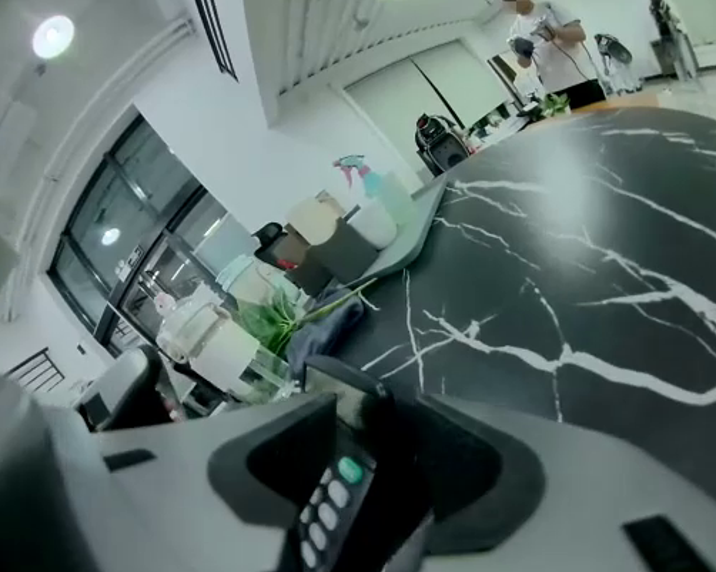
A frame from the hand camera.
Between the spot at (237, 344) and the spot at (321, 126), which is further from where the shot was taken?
the spot at (321, 126)
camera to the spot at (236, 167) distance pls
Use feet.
around 8.2 feet
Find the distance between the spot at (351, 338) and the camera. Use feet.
around 0.8 feet
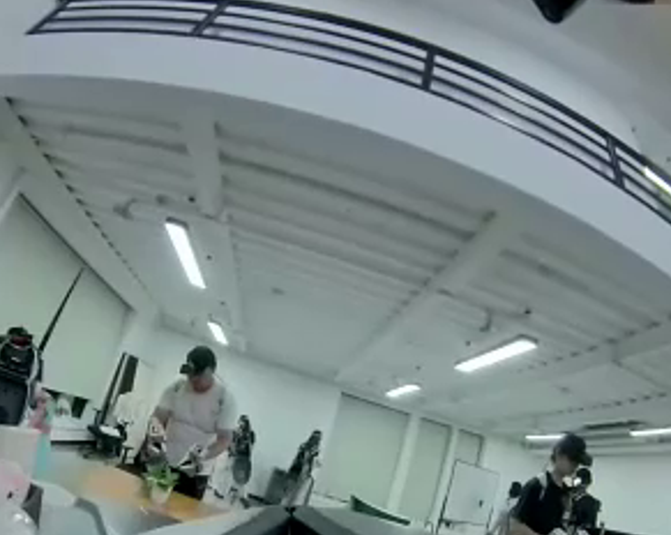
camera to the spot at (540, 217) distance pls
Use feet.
around 6.0 feet
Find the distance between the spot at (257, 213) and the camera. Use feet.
around 9.6 feet
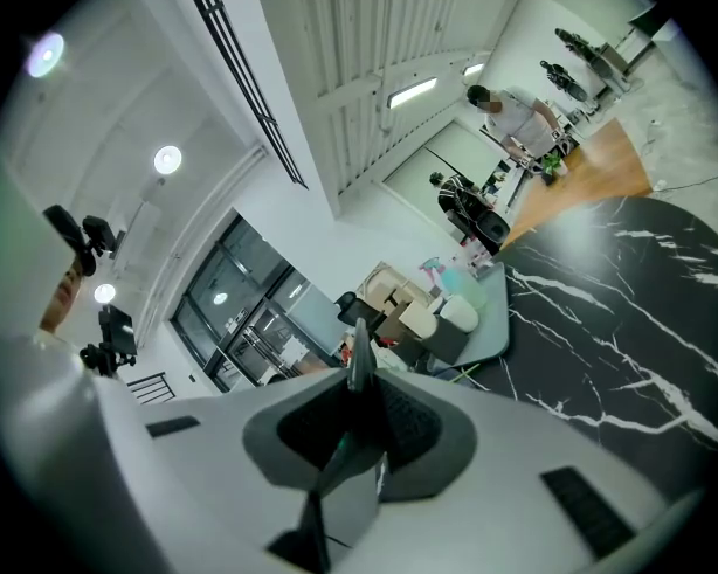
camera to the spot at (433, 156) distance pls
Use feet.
around 11.6 feet
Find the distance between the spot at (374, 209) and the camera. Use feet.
around 10.4 feet
